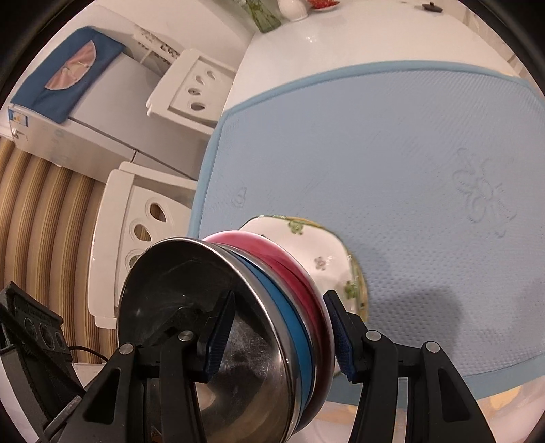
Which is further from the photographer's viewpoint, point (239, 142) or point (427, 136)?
point (239, 142)

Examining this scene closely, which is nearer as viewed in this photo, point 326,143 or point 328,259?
point 328,259

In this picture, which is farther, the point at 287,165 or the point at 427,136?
the point at 287,165

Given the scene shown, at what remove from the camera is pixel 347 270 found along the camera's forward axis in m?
0.167

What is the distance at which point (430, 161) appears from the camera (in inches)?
7.10

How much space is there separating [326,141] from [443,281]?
0.225m

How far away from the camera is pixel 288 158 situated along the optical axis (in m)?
0.282

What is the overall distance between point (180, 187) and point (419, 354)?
51.5 cm

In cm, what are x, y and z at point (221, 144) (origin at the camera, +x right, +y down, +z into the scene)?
(-10.3, -19.0, 37.0)

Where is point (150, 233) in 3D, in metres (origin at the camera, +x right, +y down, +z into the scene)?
(-0.272, -0.018, 0.400)

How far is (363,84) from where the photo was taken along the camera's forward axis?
240 millimetres

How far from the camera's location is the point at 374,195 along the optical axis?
211 millimetres

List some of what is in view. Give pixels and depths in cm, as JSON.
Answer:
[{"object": "blue mat", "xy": [392, 143], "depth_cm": 20.8}]

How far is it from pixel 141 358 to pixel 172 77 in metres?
0.655

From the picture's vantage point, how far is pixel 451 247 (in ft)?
0.515

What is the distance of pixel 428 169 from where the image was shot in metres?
0.181

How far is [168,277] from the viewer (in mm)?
136

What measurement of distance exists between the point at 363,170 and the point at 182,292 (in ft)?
0.748
